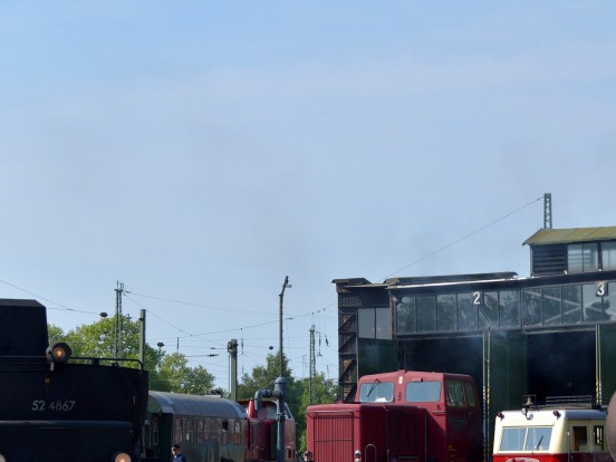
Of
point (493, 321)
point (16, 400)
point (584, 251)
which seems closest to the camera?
point (16, 400)

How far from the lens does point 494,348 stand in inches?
1713

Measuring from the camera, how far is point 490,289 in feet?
142

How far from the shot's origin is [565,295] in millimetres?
42213

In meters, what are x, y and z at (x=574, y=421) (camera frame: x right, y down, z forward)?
(5.63, 4.02, 28.37)

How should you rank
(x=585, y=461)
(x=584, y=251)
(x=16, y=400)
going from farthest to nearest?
(x=584, y=251), (x=585, y=461), (x=16, y=400)

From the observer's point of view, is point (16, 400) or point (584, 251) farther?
point (584, 251)

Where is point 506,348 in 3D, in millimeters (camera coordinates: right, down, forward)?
(6423, 3819, 43581)

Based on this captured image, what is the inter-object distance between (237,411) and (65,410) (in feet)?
98.8

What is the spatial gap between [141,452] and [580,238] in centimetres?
3645

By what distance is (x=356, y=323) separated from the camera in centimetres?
4876

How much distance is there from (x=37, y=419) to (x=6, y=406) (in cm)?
45

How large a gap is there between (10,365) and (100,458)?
1.58 meters

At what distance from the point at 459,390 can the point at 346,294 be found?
1757cm

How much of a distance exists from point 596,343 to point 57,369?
27589 mm

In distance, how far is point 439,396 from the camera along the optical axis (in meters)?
31.1

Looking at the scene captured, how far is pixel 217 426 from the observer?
1727 inches

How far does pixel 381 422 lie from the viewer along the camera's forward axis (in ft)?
98.3

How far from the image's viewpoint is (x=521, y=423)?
28877 mm

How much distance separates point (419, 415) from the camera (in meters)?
30.8

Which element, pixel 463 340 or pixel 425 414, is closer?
pixel 425 414

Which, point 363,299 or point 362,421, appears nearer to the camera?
point 362,421

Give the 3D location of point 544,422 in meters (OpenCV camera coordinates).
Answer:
(5.01, 4.06, 28.48)
